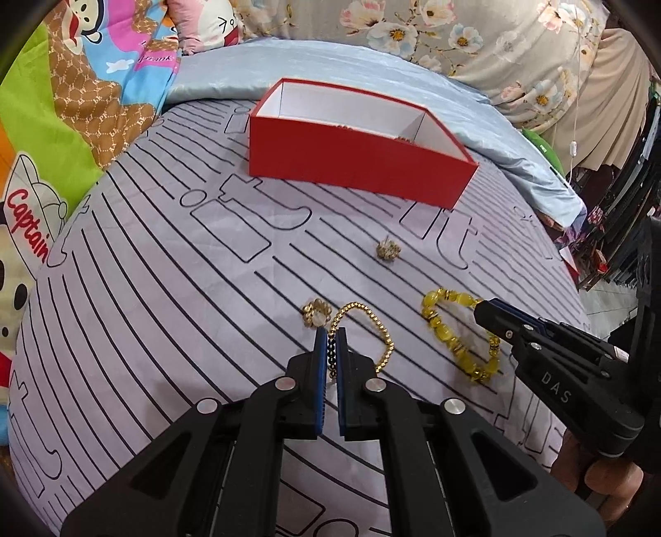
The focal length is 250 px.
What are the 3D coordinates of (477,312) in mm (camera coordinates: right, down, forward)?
(106, 32, 159)

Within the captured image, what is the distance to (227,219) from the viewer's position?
0.639ft

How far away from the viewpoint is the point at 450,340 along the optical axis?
6.74 inches

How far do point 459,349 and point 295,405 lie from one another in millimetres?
149

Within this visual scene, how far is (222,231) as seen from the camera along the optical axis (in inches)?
7.35

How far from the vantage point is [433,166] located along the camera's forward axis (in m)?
0.220

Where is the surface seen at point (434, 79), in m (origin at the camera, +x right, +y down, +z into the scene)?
(0.440, -0.803, 0.792)

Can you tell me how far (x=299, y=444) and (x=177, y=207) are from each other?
0.676 feet

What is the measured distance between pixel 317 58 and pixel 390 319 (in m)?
0.791

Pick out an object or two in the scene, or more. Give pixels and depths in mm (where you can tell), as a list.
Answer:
- gold flower earring (315, 311): 165 mm
- floral cover (454, 37)
- open red box (351, 165): 224 mm
- colourful cartoon blanket (62, 123)
- gold chain bracelet (384, 335)

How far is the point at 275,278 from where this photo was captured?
0.174 meters

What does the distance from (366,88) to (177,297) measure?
0.501m

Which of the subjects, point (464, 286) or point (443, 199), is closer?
point (464, 286)

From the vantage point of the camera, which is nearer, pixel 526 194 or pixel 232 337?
pixel 232 337

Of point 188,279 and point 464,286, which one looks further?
point 464,286

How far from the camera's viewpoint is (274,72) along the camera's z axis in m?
0.390

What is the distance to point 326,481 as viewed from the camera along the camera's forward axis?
10.3 cm

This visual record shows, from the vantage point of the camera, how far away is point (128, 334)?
0.124 meters
